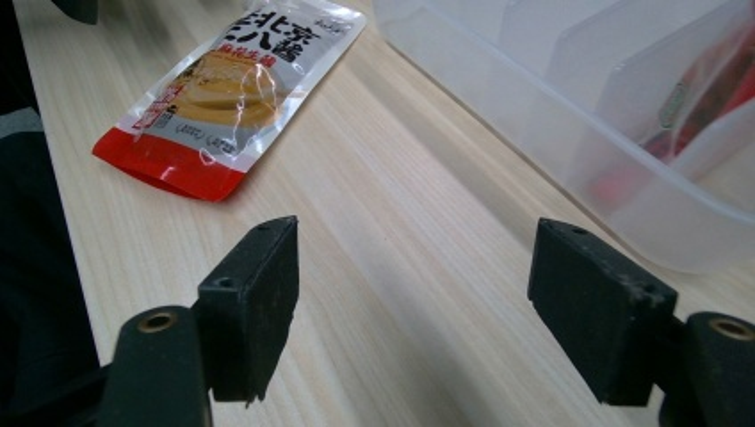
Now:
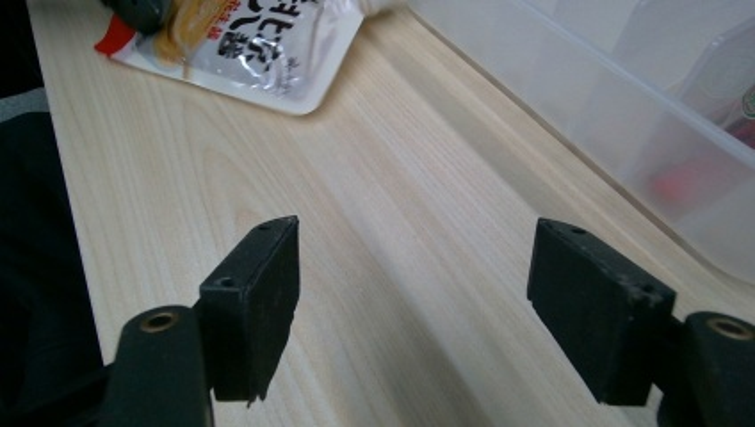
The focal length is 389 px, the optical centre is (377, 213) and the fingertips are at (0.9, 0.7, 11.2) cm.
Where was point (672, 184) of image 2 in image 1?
[605, 187]
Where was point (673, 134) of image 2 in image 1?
[596, 144]
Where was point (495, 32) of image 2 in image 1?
[452, 57]
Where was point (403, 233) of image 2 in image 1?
[375, 236]
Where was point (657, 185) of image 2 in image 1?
[594, 189]
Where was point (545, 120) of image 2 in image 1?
[501, 133]
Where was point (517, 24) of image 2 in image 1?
[469, 50]
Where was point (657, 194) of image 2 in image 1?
[595, 196]
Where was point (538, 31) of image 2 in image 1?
[486, 57]
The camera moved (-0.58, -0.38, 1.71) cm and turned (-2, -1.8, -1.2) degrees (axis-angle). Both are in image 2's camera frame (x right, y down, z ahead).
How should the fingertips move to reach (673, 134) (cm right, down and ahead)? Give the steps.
Same point in image 1: (596, 144)
Lens distortion: small
Corrected for the turn = (596, 144) rotated by (2, 1.8, 1.2) degrees = (616, 133)
Parallax in x = 616 - 673 = -57 px
Pixels from centre = 616 - 377 = 239 px
Depth = (focal length * move right - pixels from centre * move ahead) / parallax = (389 * (-0.58) - 239 * 1.71) / (-57) = (-225.62 - 408.69) / (-57) = -634.31 / (-57) = 11.1 cm
Right of the camera ≈ 8.6 cm
Down from the camera ≈ -2.3 cm
From the fingertips = (right, down, depth) - fingertips = (8.6, -2.3, 11.1) - (0.9, 0.7, 11.2) = (7.7, -3.0, -0.1) cm
Between the fingers? no
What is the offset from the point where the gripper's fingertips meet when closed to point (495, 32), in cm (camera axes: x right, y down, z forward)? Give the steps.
Same point in image 1: (452, 57)
Lens distortion: small
Corrected for the turn = (452, 57) rotated by (2, 1.8, 1.2) degrees = (469, 42)
Parallax in x = 469 - 495 = -26 px
Pixels from centre = 469 - 377 = 92 px
Depth = (focal length * move right - pixels from centre * move ahead) / parallax = (389 * (-0.58) - 92 * 1.71) / (-26) = (-225.62 - 157.32) / (-26) = -382.94 / (-26) = 14.7 cm
Right of the camera = (x - centre x) * depth / focal length = (495 - 377) * 14.7 / 389 = 4.5 cm
Down from the camera = (y - centre y) * depth / focal length = (32 - 213) * 14.7 / 389 = -6.8 cm
From the fingertips = (right, down, depth) - fingertips = (4.5, -6.8, 14.7) - (0.9, 0.7, 11.2) = (3.6, -7.5, 3.5) cm
Between the fingers? no
